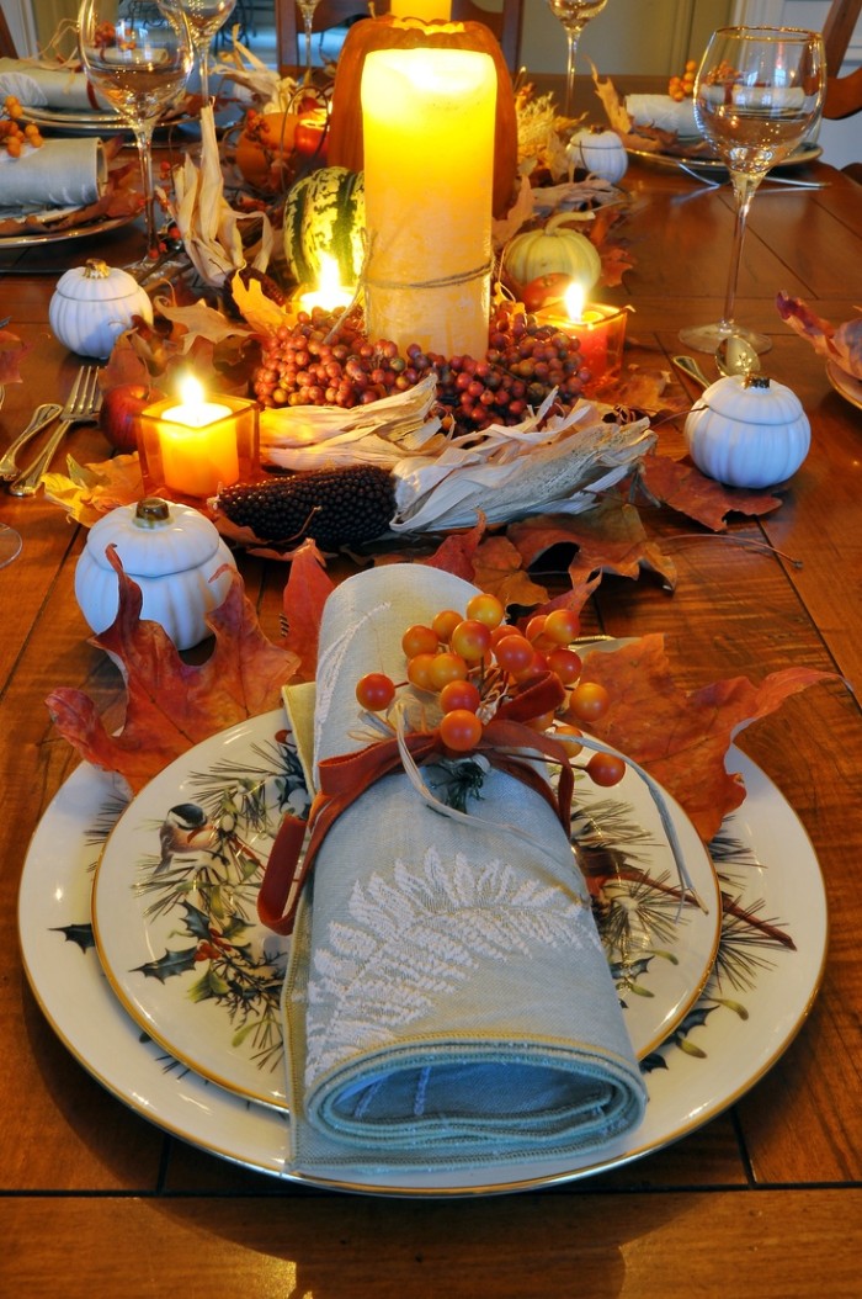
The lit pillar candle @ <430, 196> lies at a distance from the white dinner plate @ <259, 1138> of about 58 centimeters.
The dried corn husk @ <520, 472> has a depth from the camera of 93 centimeters.
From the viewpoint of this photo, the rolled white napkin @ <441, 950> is 60 centimeters away.
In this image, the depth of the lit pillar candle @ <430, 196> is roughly 100 centimeters.
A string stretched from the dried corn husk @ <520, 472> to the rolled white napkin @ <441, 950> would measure 39 centimeters.
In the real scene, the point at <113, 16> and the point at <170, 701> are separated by 67 centimeters, point to point.
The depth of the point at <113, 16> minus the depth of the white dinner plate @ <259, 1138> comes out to 66 centimeters.
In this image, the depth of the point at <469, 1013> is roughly 58 centimeters.
